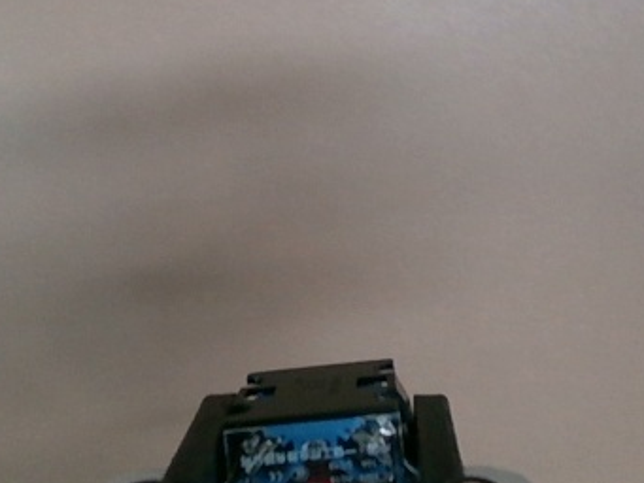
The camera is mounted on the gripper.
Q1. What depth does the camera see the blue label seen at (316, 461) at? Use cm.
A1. 14.8 centimetres

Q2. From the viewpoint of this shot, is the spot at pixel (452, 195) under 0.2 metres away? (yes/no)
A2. no

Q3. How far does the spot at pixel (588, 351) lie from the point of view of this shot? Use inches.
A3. 14.5 inches

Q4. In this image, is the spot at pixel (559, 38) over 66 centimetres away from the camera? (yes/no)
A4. no

